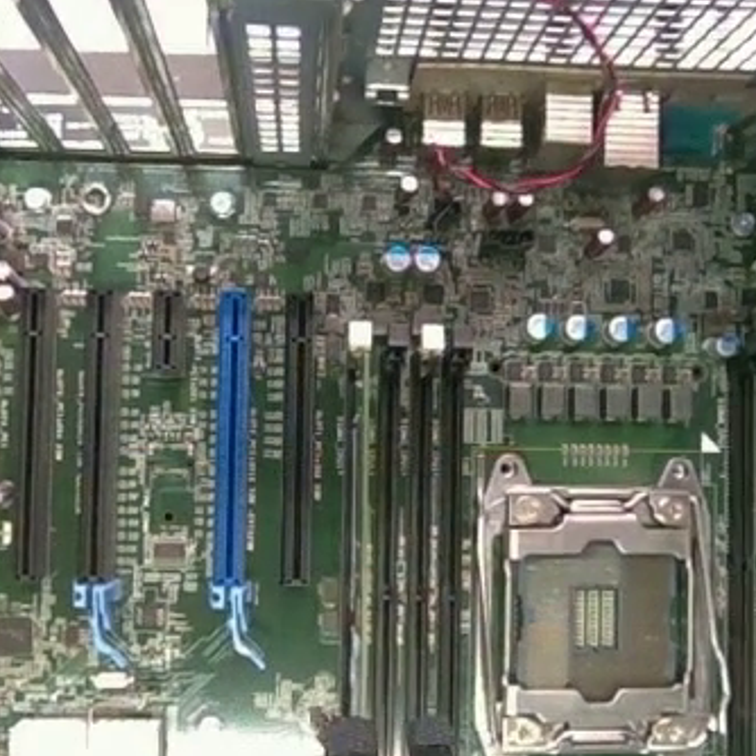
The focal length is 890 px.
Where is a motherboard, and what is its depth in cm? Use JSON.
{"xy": [259, 456], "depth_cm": 28.6}
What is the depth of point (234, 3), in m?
0.18
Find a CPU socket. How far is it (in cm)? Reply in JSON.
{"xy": [596, 621], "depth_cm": 28.6}
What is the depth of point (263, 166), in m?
0.29
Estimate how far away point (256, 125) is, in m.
0.26
